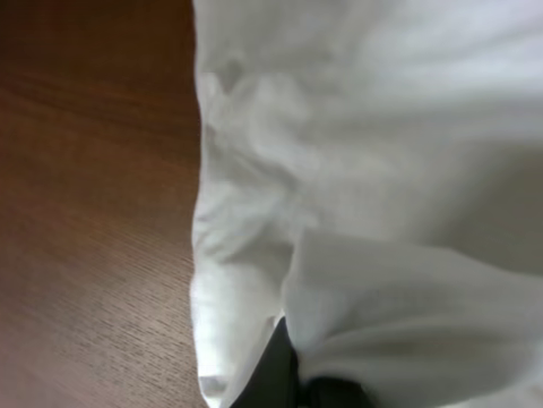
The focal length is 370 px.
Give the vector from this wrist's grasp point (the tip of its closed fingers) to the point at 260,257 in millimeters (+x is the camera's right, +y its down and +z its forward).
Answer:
(-13, -8, 81)

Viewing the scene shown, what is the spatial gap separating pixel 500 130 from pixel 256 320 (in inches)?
5.31

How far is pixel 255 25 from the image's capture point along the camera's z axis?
0.182m

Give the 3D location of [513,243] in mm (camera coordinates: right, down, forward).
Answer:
(94, 15, 134)

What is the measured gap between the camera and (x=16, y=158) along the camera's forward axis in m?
0.280

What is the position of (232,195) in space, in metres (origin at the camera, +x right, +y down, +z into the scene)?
(-0.019, -0.004, 0.183)

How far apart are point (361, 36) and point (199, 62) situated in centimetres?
8.7

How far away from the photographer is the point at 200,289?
0.188m

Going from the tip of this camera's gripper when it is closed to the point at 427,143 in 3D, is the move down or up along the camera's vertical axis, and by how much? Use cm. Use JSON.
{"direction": "up", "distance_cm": 5.9}

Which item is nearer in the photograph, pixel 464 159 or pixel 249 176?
pixel 464 159

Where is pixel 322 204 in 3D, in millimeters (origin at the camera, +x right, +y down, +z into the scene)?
(24, 0, 167)

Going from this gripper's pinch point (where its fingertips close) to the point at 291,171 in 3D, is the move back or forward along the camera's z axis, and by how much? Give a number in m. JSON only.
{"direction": "forward", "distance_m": 0.077}

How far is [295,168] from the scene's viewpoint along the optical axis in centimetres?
17.1

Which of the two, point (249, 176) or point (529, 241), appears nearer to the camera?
point (529, 241)

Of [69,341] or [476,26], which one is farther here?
[69,341]

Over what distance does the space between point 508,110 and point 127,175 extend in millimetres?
203

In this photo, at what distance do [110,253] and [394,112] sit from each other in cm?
18.5

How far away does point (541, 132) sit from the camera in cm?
12.9

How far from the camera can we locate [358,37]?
159mm

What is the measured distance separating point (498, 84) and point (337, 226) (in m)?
0.087

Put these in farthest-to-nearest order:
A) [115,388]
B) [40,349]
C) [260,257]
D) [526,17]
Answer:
[40,349], [115,388], [260,257], [526,17]

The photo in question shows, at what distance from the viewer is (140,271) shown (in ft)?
0.734

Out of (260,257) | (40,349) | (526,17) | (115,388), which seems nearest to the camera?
(526,17)

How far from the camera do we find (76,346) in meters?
0.250

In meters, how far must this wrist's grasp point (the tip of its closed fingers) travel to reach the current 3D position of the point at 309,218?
0.080

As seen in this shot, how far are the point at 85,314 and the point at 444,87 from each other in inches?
9.66

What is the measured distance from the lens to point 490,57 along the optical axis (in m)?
0.136
